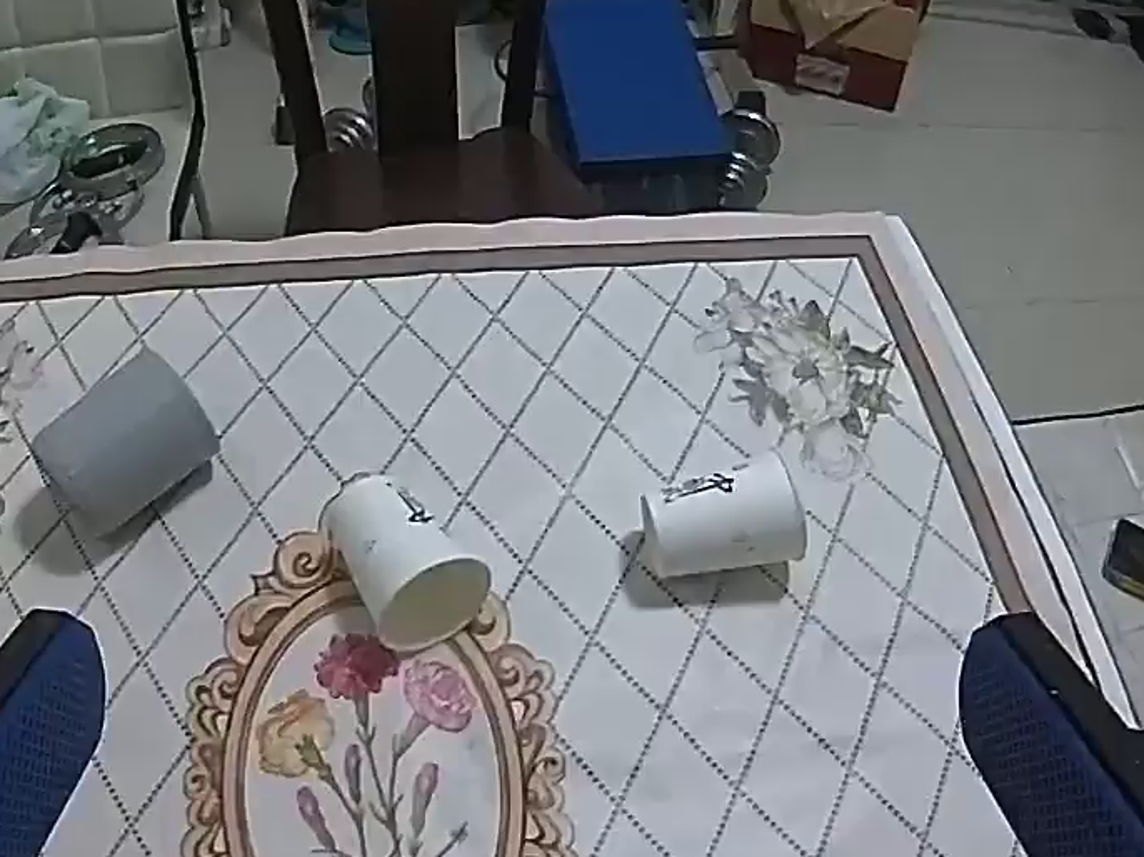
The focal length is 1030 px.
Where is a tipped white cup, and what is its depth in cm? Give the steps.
Position in the image: (411, 557)
Edge pixels: (329, 503), (462, 629)
Size in pixels = √((462 - 329)² + (629 - 503)²) = 183 px
Real size ≈ 10.9 cm
Depth = focal length × real size / size in pixels = 1030 × 10.9 / 183 = 61.3 cm
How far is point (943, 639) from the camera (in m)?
0.601
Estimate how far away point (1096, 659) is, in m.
0.579
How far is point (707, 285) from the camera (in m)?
0.817
